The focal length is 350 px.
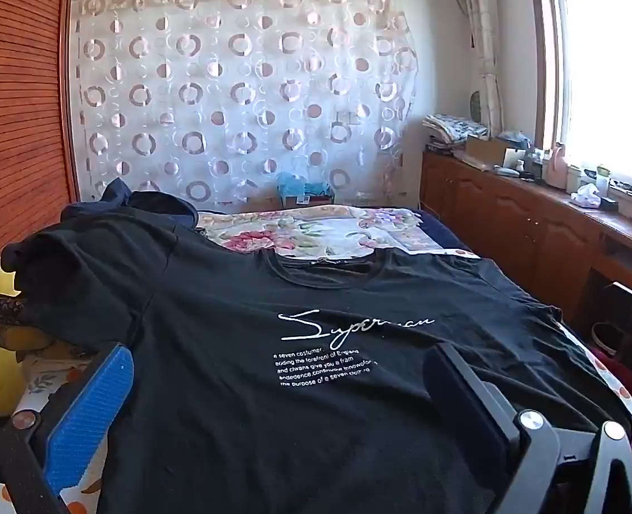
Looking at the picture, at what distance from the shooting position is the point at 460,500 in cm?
20.2

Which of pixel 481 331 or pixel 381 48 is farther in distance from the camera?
pixel 381 48

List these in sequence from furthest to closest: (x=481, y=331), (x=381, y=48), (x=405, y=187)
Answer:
(x=405, y=187)
(x=381, y=48)
(x=481, y=331)

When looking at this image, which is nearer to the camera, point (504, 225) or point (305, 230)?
point (305, 230)

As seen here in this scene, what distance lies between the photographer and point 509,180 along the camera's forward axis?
160.0 centimetres

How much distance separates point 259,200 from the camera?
2214mm

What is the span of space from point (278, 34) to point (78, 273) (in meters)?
2.052

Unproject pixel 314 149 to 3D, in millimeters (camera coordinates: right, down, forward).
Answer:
(0, -688, 2170)

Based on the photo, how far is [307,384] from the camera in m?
0.317

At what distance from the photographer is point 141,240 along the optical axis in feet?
1.179

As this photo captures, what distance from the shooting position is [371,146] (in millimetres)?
2203

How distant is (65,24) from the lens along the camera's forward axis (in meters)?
0.819

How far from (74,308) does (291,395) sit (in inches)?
8.47

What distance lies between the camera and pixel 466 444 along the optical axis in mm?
78

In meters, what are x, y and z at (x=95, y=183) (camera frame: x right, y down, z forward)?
(-1.404, -0.475, 1.872)

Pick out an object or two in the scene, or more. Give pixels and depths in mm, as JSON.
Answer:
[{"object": "flowered bed", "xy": [330, 233], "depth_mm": 1375}]

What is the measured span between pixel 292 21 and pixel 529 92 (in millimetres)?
1531

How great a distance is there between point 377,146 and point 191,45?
1.349m
